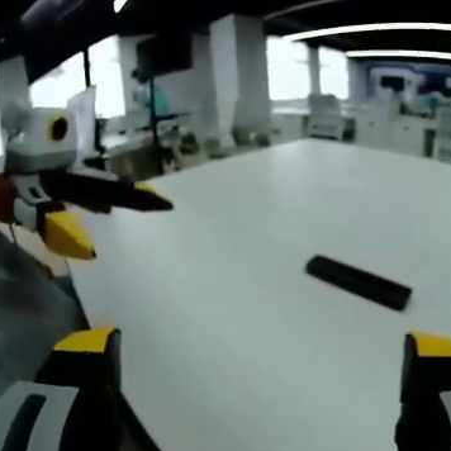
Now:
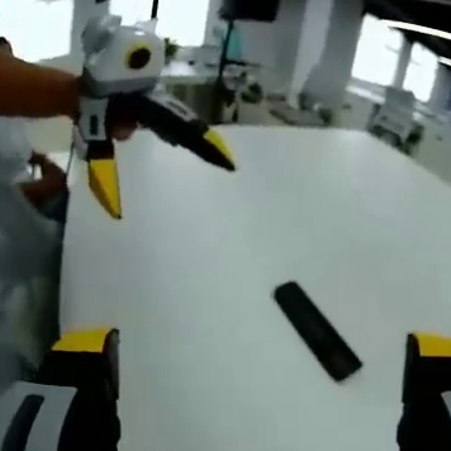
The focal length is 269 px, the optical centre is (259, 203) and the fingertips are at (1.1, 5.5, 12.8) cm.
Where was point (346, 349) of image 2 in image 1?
[393, 286]
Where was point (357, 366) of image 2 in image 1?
[409, 293]
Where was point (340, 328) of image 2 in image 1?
[379, 273]
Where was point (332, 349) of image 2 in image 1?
[381, 290]
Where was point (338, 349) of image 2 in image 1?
[386, 288]
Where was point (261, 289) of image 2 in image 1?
[290, 270]
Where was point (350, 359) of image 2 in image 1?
[400, 290]
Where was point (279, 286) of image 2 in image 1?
[308, 262]
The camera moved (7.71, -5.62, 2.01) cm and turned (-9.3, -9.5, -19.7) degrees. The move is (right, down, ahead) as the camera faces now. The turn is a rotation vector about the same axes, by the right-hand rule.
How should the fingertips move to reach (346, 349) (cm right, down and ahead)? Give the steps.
Match in image 1: (393, 286)
Lens distortion: noticeable, but triangulation still works here
Corrected for the turn = (393, 286) rotated by (9.3, 9.5, 19.7) degrees = (413, 295)
Shift in x = 413 − 346 = 67 px
Pixels from centre = 413 − 259 = 154 px
Depth = (focal length × move right − pixels from centre × move ahead) / shift = (269 × 7.71 − 154 × 2.01) / 67 = (2073.99 − 309.54) / 67 = 1764.45 / 67 = 26.3 cm
Right of the camera ≈ 9.9 cm
Down from the camera ≈ 16.7 cm
Offset = (right, down, depth) − fingertips = (9.9, 16.7, 26.3) − (1.1, 5.5, 12.8) = (8.8, 11.2, 13.5) cm
Between the fingers? no
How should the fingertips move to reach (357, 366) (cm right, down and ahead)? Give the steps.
Match in image 1: (409, 293)
Lens distortion: noticeable, but triangulation still works here
Corrected for the turn = (409, 293) rotated by (9.3, 9.5, 19.7) degrees = (427, 308)
Shift in x = 427 − 357 = 70 px
Pixels from centre = 427 − 259 = 168 px
Depth = (focal length × move right − pixels from centre × move ahead) / shift = (269 × 7.71 − 168 × 2.01) / 70 = (2073.99 − 337.68) / 70 = 1736.31 / 70 = 24.8 cm
Right of the camera ≈ 11.0 cm
Down from the camera ≈ 18.5 cm
Offset = (right, down, depth) − fingertips = (11.0, 18.5, 24.8) − (1.1, 5.5, 12.8) = (9.9, 13.0, 12.0) cm
Between the fingers? no
